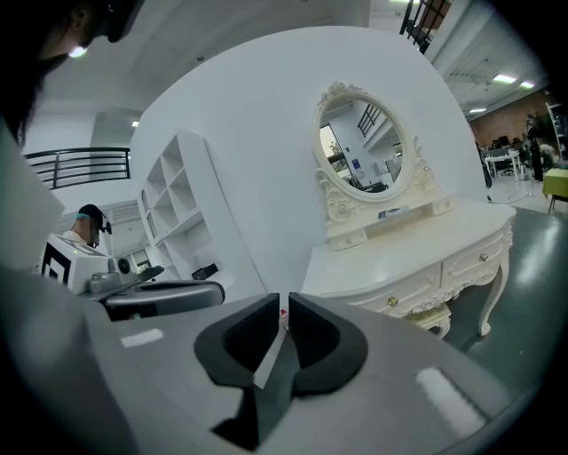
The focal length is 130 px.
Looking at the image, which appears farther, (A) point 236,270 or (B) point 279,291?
(B) point 279,291

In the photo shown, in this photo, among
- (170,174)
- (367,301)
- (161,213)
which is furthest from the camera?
(161,213)

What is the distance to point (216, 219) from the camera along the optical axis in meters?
0.84

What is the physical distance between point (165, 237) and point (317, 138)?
1.44m

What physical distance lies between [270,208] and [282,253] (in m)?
0.33

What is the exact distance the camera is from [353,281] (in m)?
0.39

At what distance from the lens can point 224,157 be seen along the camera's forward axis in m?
0.90

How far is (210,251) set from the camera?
1.15 m

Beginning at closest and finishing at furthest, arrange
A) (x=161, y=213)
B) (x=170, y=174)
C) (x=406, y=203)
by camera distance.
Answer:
(x=406, y=203)
(x=170, y=174)
(x=161, y=213)

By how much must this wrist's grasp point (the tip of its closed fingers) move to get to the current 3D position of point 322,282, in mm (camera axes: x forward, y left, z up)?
(353, -150, -152)

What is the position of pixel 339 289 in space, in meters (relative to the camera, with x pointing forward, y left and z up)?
(0.383, -0.177, -0.200)

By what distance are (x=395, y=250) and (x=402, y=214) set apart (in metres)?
0.18

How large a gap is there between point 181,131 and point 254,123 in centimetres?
55.8

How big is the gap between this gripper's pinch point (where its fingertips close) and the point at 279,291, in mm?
1017

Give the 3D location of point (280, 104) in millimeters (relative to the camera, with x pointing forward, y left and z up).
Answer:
(685, 24, 783)

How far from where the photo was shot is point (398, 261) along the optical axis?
1.153 feet

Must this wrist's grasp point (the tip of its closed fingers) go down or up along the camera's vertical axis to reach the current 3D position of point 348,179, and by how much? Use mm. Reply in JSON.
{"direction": "up", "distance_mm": 306}

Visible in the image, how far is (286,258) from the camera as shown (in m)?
0.92

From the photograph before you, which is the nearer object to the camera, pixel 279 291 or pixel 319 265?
pixel 319 265

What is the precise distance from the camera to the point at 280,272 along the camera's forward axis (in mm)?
965

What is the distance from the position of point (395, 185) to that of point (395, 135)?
0.985ft

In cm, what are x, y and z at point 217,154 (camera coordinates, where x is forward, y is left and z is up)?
(91.0, 51.4, 56.3)

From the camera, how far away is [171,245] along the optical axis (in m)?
1.04

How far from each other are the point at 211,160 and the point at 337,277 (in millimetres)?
1166

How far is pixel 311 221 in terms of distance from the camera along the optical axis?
80.9 centimetres

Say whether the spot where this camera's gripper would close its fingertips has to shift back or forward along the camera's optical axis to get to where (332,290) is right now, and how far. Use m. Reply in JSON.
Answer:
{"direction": "forward", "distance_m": 0.287}

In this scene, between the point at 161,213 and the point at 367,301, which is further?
the point at 161,213
